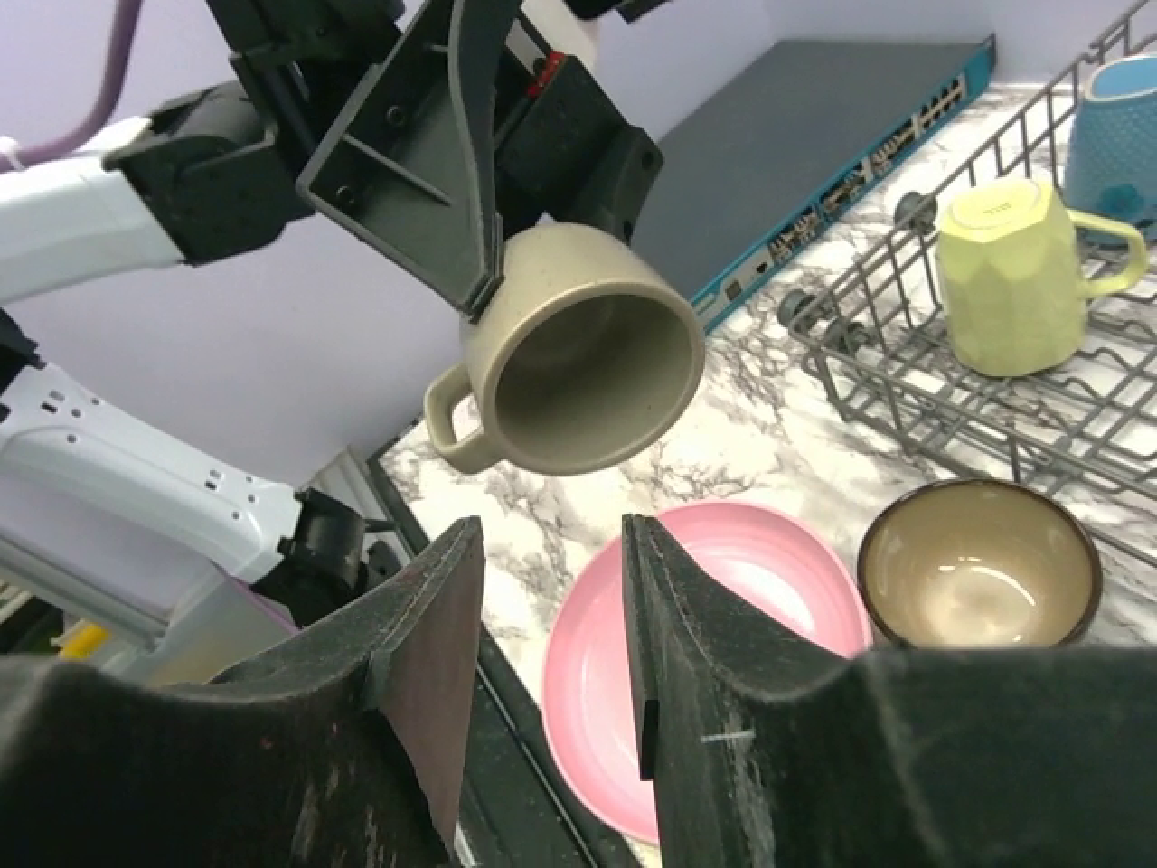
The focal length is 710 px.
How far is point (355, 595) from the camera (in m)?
0.560
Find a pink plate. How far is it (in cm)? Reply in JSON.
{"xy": [756, 550], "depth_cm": 43.4}
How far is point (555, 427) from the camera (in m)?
0.216
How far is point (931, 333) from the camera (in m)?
0.544
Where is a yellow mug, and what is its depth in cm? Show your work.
Location: (1015, 288)
Edge pixels: (979, 371), (1064, 205)
Size in the image = √((1064 − 979)² + (371 − 205)²) = 186 px
Physical size ≈ 11.5 cm
Depth = focal length × physical size / size in the image = 710 × 11.5 / 186 = 43.9 cm
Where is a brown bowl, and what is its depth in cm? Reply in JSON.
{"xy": [969, 561], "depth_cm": 40.9}
